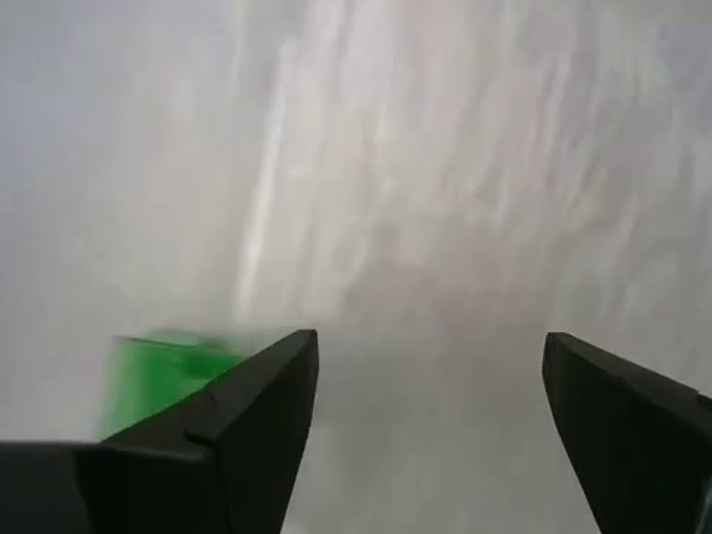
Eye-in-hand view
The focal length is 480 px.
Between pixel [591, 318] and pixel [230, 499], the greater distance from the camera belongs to pixel [591, 318].
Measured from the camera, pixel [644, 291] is 0.154 meters away.
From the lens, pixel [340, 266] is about 0.159 meters away.
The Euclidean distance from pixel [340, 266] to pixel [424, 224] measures 0.031 meters.
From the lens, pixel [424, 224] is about 0.159 meters away.
